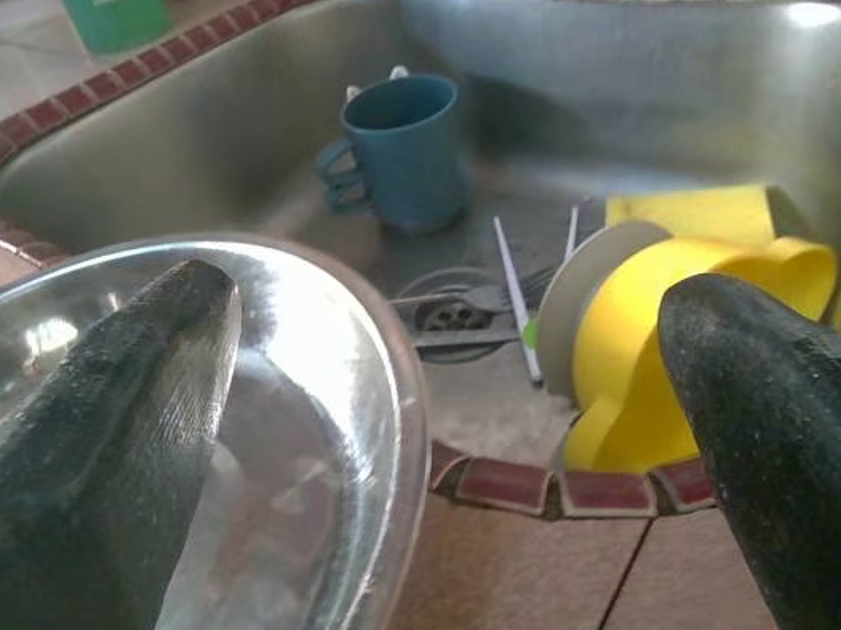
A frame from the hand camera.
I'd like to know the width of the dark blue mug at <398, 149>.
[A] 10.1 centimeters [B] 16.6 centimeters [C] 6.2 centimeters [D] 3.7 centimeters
[A] 10.1 centimeters
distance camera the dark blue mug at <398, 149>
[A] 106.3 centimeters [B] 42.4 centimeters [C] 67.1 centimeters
[B] 42.4 centimeters
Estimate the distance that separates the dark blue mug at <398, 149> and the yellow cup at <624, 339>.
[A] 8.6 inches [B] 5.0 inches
[A] 8.6 inches
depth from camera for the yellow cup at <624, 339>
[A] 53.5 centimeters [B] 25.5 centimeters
[B] 25.5 centimeters
